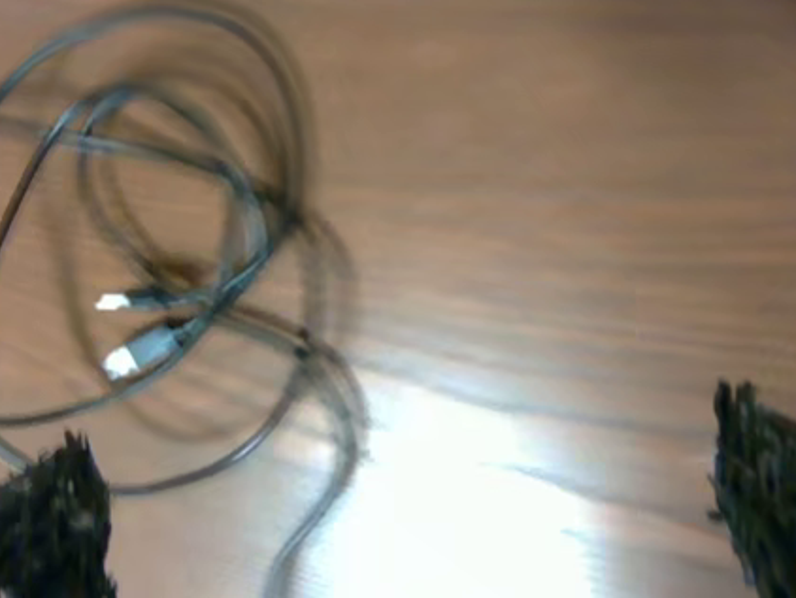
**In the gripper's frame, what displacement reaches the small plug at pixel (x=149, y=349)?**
4.7 inches left, then 3.8 inches down, then 7.1 inches forward

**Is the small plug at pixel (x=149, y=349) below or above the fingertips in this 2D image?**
above

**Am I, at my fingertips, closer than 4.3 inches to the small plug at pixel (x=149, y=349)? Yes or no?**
no

